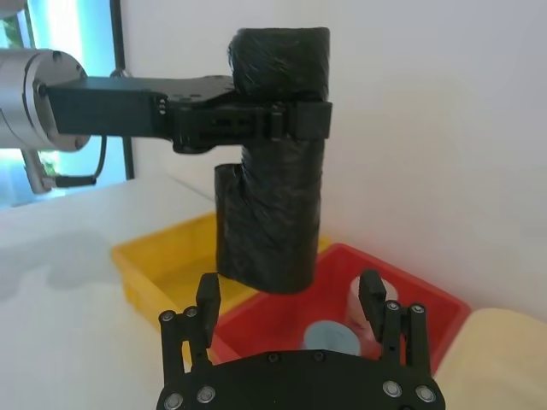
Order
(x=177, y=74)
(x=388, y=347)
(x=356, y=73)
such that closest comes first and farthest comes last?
(x=388, y=347) < (x=356, y=73) < (x=177, y=74)

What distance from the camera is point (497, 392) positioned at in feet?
1.169

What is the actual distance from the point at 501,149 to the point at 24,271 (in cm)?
60.4

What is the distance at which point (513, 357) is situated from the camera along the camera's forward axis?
36.7 cm

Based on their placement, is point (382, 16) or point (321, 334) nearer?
point (321, 334)

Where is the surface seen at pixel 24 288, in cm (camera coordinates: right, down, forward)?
(-31.8, 10.6, 42.1)

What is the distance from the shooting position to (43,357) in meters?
0.339

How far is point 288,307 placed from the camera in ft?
1.377

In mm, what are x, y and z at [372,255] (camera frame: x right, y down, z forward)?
(135, 71, 467)

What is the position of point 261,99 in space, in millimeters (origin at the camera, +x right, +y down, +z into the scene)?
(-7, -54, 170)

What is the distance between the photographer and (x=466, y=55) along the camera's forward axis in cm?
35.1

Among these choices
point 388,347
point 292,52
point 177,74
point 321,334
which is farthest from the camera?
point 177,74

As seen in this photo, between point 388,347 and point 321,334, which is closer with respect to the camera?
point 388,347

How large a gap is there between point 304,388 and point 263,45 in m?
0.145

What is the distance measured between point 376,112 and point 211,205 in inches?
13.74

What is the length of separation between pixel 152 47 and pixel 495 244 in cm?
76.3

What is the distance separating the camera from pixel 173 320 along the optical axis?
0.140 metres

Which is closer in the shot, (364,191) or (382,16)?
(382,16)

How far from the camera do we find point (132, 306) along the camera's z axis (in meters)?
0.410

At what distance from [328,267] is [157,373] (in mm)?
251

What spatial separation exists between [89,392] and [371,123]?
44.1cm

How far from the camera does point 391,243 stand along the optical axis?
1.586ft

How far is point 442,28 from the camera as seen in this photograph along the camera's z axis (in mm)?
359
